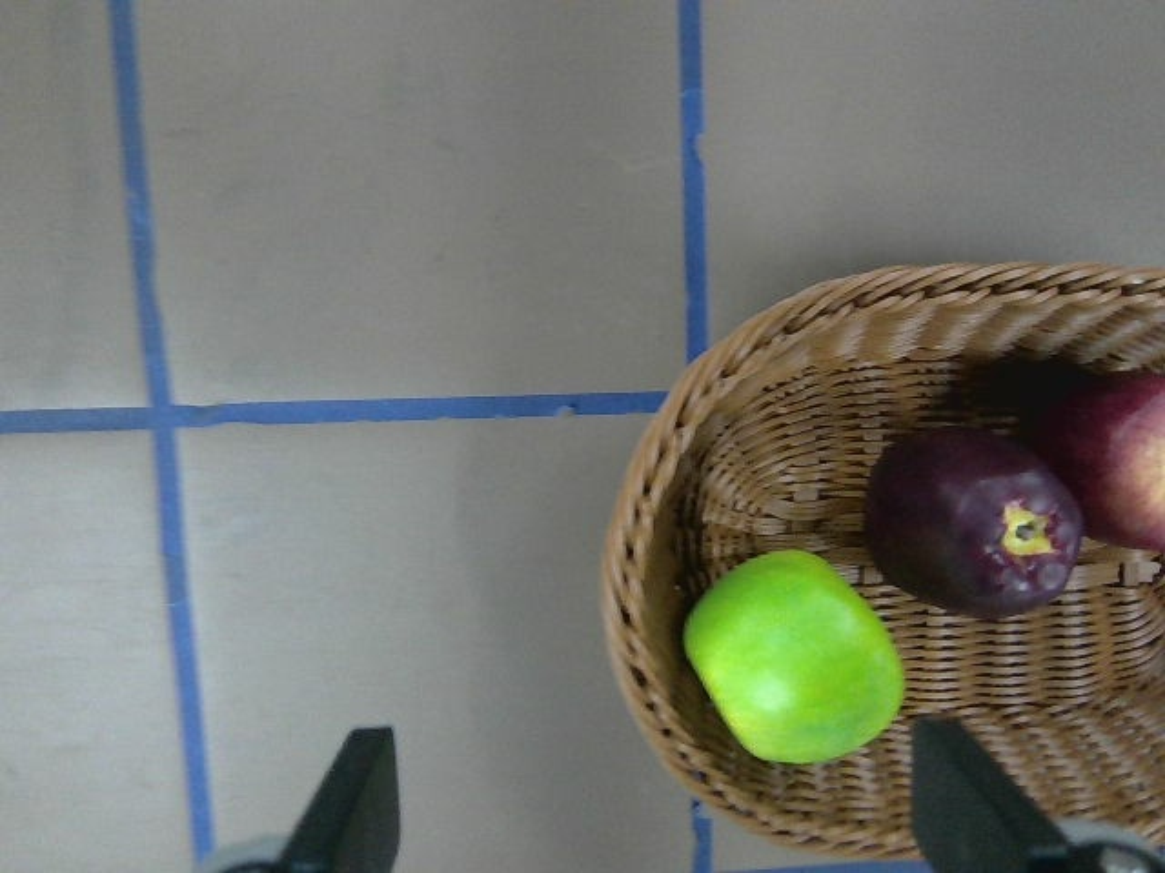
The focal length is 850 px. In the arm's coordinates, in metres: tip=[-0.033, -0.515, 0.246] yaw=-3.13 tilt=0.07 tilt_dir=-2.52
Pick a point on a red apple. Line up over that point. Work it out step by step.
Red apple: at (1102, 437)
Spot straight below the gripper: (583, 527)
Gap right in the image ≈ 0.205 m
Gap up in the image ≈ 0.042 m
Image right, in the arm's axes = (cos(yaw), sin(yaw)) = (cos(-3.13), sin(-3.13)) = (-1.000, -0.012)
Image up, in the arm's axes = (-sin(yaw), cos(yaw)) = (0.012, -1.000)
Move = gap right * image right + gap up * image up = 0.205 * (-1.000, -0.012) + 0.042 * (0.012, -1.000) = (-0.204, -0.044) m
New position = tip + move = (-0.033, -0.515) + (-0.204, -0.044) = (-0.237, -0.559) m
Length of the move = sqrt((-0.204)^2 + (-0.044)^2) = 0.209 m
Lined up before moving (within 0.02 m)? 0.209 >= 0.02, so no
